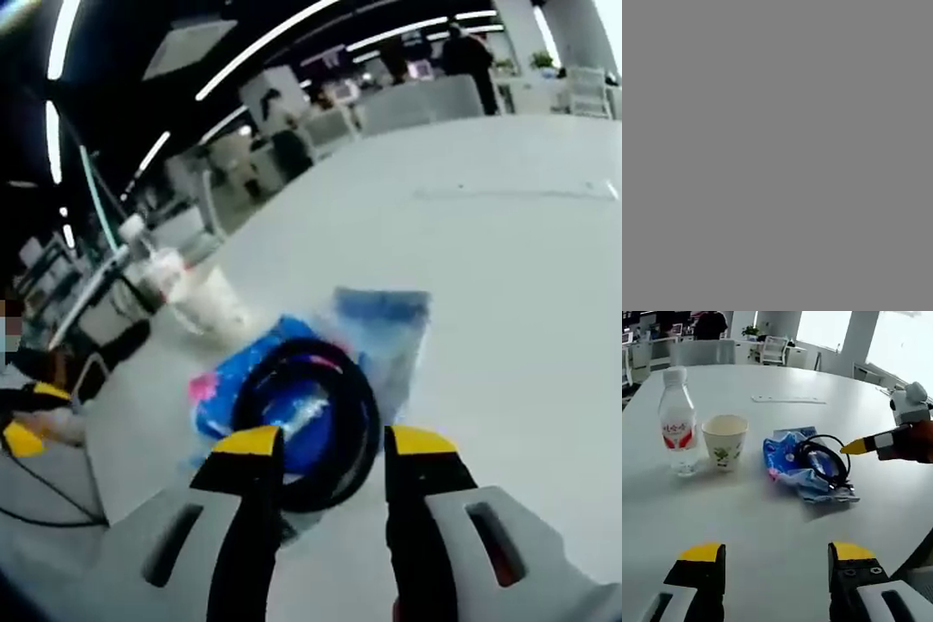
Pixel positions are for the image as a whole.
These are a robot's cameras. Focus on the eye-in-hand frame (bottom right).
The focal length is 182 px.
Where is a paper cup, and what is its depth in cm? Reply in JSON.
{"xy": [724, 439], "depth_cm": 25.4}
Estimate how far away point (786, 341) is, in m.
2.857
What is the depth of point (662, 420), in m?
0.204
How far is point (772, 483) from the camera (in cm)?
30.4
